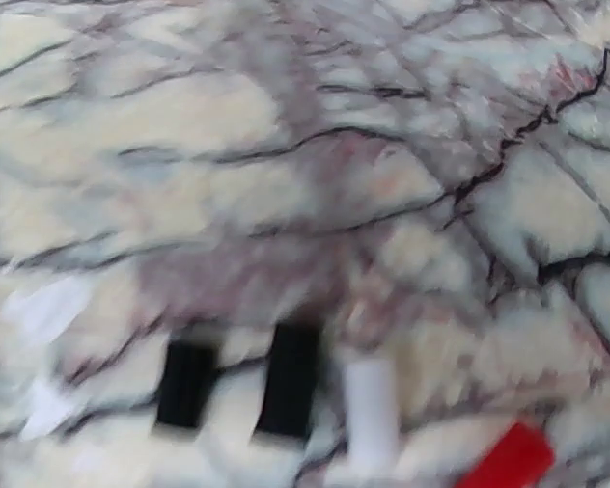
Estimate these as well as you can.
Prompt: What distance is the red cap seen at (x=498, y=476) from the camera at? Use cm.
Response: 17.1

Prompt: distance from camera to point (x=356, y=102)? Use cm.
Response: 22.2

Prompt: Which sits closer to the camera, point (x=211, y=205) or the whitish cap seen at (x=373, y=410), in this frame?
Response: whitish cap seen at (x=373, y=410)

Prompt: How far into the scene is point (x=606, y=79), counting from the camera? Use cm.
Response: 21.0

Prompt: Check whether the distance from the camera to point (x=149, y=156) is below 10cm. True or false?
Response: False.

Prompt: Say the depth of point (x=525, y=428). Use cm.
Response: 17.4

